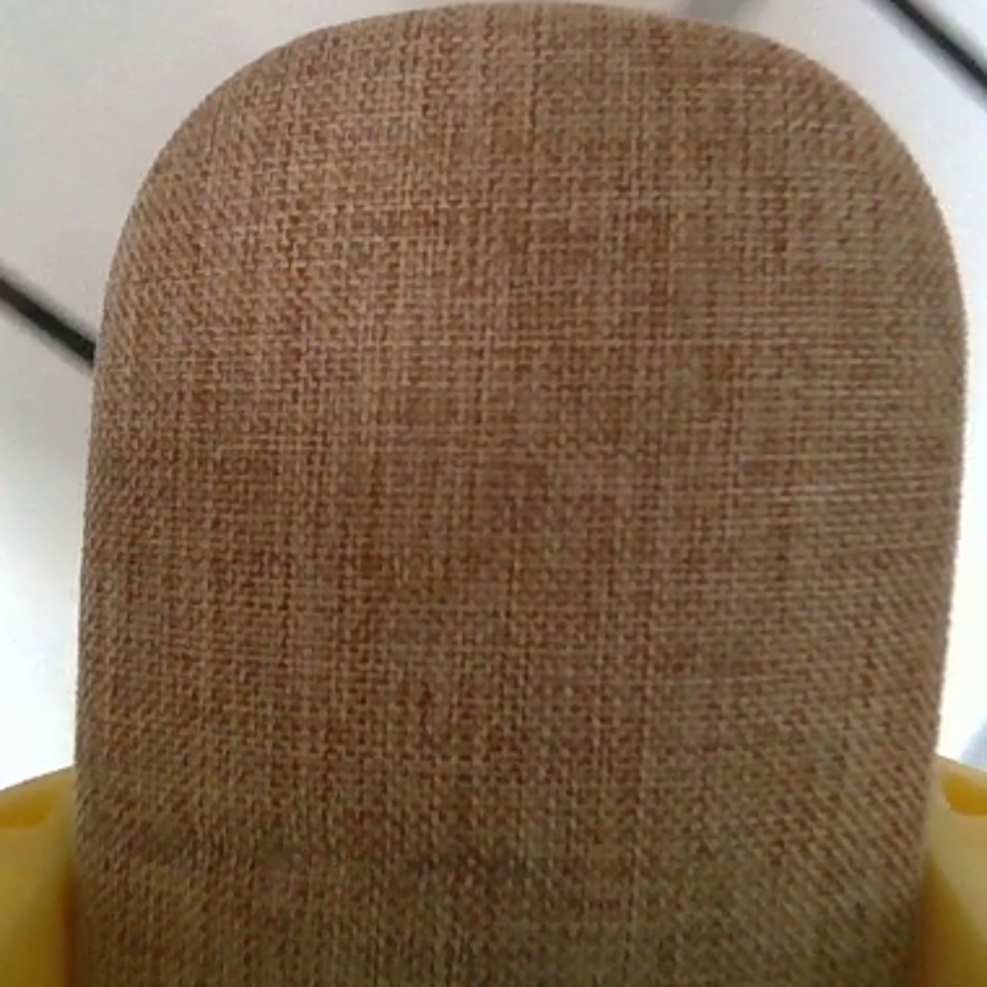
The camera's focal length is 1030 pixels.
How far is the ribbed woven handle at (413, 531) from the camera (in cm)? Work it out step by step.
Real span ≈ 5.5 cm
Edge pixels: (90, 523), (952, 547)
Apparent span = √((952 − 90)² + (547 − 523)²) = 862 px
Depth = focal length × real span / apparent span = 1030 × 5.5 / 862 = 6.6 cm
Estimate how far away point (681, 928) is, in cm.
6.2
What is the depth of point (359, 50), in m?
0.066
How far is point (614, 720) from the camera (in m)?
0.062
